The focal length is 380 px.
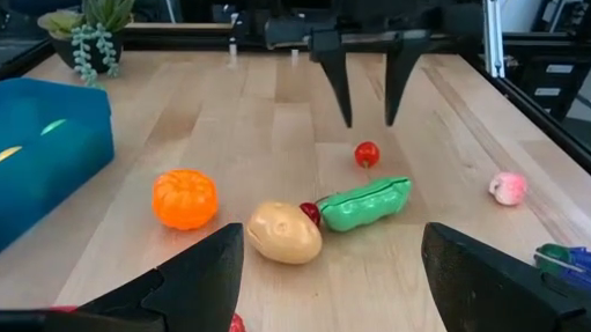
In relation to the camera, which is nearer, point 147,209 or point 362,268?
point 362,268

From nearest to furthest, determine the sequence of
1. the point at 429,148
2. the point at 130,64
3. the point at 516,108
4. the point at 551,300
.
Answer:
the point at 551,300 → the point at 429,148 → the point at 516,108 → the point at 130,64

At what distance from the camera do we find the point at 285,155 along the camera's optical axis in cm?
39.7

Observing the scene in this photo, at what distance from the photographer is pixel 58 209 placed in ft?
1.05

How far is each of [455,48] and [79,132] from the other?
0.62 meters

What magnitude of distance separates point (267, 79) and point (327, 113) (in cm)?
13.4

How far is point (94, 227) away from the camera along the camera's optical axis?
303 mm

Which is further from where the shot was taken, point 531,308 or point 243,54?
point 243,54

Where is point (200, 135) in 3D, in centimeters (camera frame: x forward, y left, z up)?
(42.6, 10.8, 3.4)

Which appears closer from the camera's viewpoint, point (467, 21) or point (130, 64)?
point (467, 21)

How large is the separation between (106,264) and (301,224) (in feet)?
0.48

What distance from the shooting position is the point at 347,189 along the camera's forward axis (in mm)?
352

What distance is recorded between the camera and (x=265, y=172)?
1.217ft

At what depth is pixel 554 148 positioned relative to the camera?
0.42 metres

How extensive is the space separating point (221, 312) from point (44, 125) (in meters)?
0.41

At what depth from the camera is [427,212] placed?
12.84 inches

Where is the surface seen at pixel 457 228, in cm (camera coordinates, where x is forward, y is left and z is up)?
(31.0, -13.5, -5.2)

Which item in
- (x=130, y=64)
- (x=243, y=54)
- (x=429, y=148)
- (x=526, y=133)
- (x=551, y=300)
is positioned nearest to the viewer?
(x=551, y=300)

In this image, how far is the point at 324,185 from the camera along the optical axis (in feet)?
1.16

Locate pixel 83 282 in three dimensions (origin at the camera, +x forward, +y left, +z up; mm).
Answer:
(257, 148, -82)

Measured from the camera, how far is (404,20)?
0.32 m

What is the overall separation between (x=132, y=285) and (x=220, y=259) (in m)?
0.02

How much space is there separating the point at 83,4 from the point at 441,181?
53.5cm
